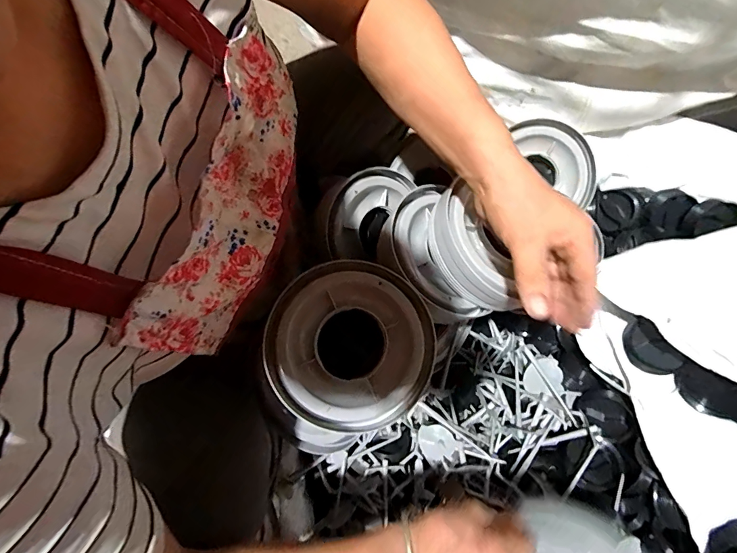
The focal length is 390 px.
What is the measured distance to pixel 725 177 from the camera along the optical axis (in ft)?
1.873

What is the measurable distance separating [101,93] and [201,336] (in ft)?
0.585

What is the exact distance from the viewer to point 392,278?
388mm

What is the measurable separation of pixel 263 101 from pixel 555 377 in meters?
0.537

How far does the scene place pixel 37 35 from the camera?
0.491ft

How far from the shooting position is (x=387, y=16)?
0.317m

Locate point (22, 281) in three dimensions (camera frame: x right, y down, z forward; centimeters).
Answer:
(-14.5, 0.2, 16.2)

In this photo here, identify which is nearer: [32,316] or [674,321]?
[32,316]

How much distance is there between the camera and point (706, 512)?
45.0 centimetres

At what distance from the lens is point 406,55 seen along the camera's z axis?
1.036 ft

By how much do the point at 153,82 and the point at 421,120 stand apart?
0.689 ft

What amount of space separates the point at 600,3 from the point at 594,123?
0.181m

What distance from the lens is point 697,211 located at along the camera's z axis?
22.87 inches

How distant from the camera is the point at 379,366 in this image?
37.3cm

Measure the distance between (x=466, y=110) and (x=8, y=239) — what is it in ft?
0.945

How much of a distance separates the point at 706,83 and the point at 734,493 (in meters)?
0.544

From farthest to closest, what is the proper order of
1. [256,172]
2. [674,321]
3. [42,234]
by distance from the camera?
[674,321] > [256,172] > [42,234]

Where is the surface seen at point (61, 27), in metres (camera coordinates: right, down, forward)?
(-0.123, -0.100, 0.156)

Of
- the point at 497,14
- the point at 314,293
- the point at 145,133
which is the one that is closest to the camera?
the point at 145,133

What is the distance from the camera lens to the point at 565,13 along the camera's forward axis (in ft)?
1.482

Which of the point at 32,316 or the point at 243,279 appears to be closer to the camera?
the point at 32,316

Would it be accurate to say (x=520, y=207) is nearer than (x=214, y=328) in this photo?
Yes

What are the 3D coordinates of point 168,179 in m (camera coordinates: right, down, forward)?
(-0.116, -0.056, 0.224)
